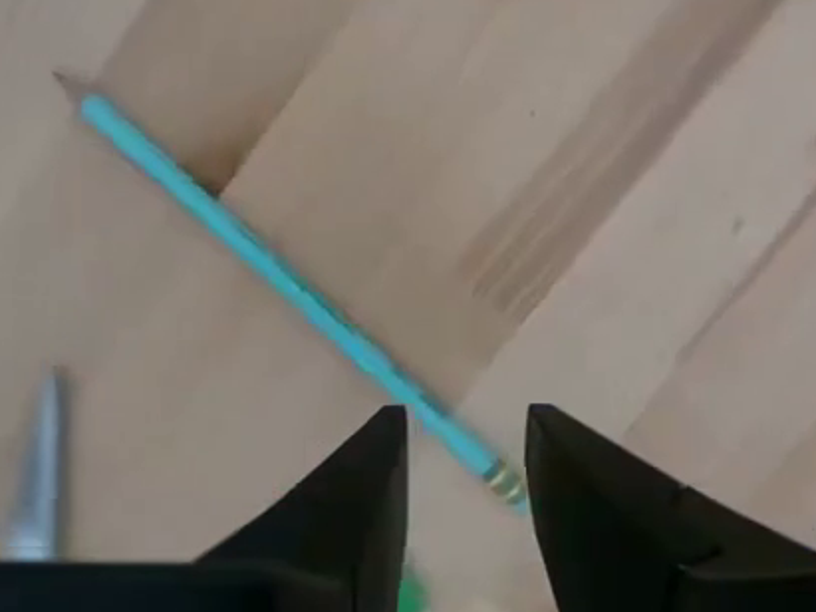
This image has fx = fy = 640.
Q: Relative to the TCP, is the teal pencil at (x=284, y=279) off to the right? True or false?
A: False.
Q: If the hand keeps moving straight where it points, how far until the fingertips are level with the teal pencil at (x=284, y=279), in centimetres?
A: That'd be 8.5 centimetres.
